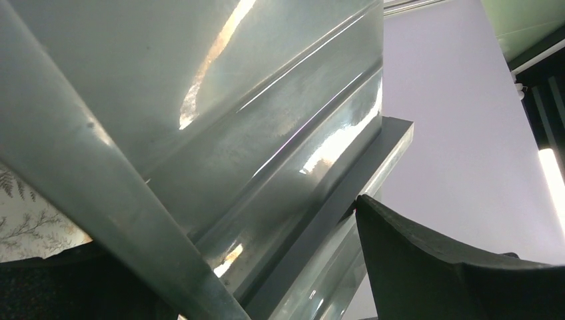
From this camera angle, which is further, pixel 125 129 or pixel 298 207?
pixel 298 207

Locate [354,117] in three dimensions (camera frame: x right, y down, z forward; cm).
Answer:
(3.7, -2.4, 15.1)

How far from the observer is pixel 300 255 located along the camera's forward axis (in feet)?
0.436

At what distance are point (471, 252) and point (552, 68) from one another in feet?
9.012

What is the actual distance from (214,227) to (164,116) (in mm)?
44

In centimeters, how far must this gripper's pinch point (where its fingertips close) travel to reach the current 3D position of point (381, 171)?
6.0

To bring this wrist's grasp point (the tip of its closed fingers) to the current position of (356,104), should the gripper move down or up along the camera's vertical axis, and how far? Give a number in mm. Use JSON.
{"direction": "up", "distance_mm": 50}

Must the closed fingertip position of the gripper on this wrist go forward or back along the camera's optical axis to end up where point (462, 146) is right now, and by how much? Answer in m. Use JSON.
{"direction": "forward", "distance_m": 0.623}

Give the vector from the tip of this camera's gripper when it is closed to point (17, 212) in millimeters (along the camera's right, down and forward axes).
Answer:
(-291, 35, 163)

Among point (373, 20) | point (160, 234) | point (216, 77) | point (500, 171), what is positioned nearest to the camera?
point (160, 234)

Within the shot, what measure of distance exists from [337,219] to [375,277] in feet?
0.104

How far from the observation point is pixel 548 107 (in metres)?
2.085

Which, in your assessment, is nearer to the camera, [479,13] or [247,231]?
[247,231]

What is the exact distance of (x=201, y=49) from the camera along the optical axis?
8.6 centimetres

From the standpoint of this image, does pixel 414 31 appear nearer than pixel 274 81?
No

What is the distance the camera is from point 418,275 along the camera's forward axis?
0.270ft

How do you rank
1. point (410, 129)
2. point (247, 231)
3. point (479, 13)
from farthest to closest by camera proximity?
point (479, 13) > point (410, 129) > point (247, 231)

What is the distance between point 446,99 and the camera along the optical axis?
79.3cm

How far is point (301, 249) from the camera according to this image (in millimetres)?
135

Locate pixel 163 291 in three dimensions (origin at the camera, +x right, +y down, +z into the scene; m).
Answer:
(-0.032, 0.034, 0.075)

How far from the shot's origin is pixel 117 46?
0.232 ft

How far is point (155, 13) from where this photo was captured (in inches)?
2.93

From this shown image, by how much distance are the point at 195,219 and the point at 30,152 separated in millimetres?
56

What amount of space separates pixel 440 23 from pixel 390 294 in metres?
0.948

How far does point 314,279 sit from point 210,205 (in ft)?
0.229

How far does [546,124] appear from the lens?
83.22 inches

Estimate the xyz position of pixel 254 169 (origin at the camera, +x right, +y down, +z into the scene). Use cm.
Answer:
(-1.2, 0.3, 11.4)
